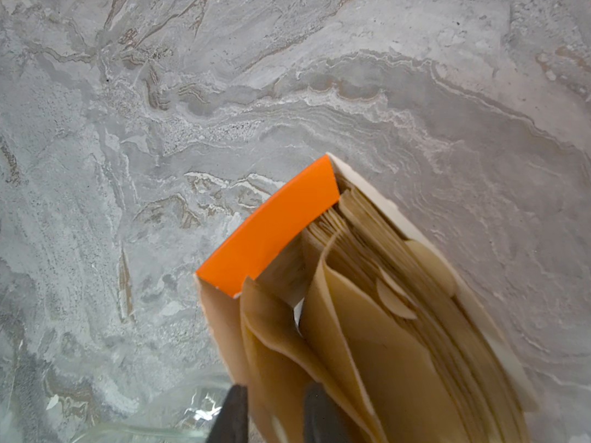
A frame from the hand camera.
**Find the distance between point (78, 375) and the camera.**
0.266 m

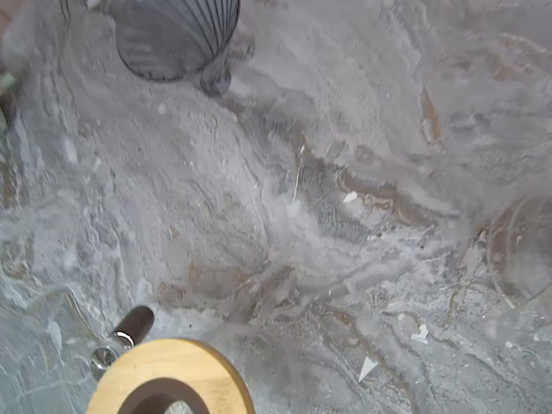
**Find the distance between point (115, 266) and the camera.**
0.363 m

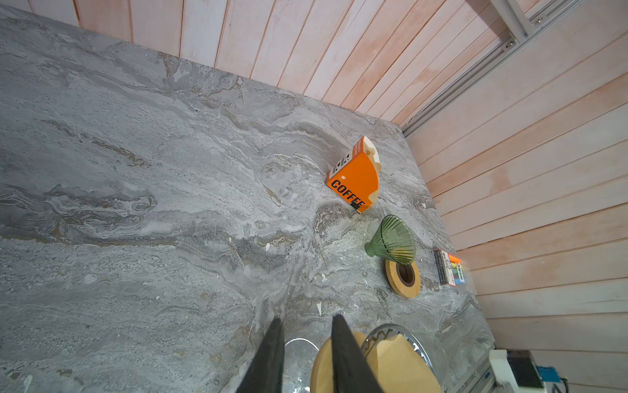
**Find the distance between point (234, 134) and the camera.**
0.428 m

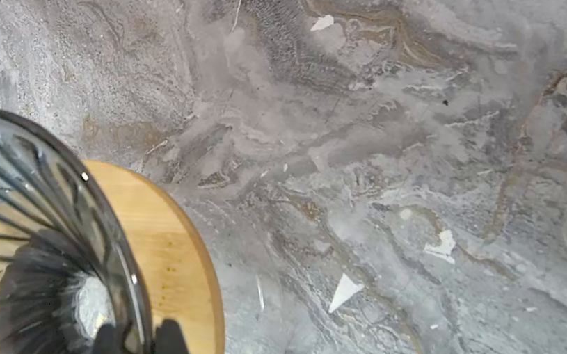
**Find the distance between point (279, 304) and the camera.**
0.264 m

